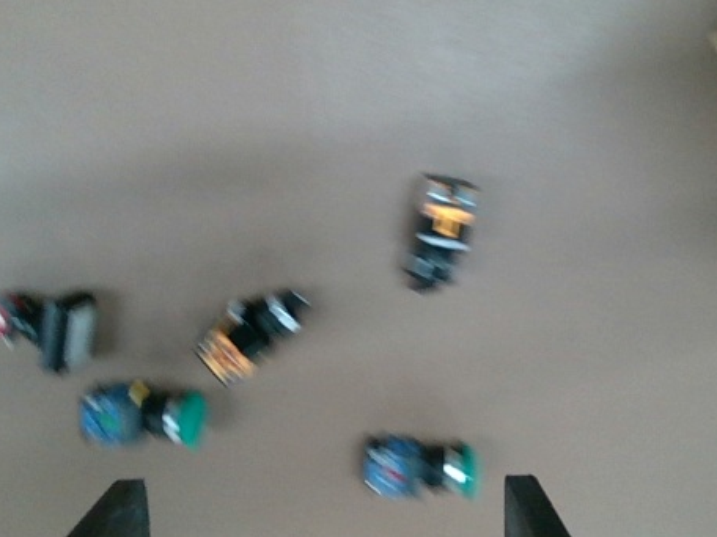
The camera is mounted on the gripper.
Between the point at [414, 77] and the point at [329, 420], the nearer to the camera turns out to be the point at [414, 77].
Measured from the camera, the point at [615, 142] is 40.5 cm away.
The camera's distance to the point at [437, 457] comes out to 44.3 cm.
